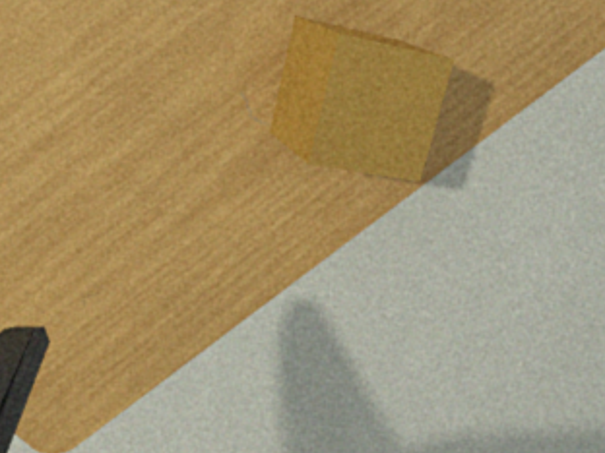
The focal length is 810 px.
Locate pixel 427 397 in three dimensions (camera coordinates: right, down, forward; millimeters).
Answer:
(47, 64, 299)

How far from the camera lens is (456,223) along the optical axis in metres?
0.275

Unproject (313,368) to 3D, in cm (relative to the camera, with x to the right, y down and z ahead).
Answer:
(0.4, 4.9, 27.7)

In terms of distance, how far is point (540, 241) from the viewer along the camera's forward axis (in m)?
0.290

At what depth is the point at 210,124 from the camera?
0.235 m

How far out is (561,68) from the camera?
26.7 centimetres

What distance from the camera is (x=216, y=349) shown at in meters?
0.261

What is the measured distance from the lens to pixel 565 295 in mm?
304

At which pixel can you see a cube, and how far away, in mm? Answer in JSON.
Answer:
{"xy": [359, 99], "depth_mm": 210}

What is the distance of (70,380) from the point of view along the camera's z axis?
9.77 inches

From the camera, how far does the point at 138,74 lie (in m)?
0.223
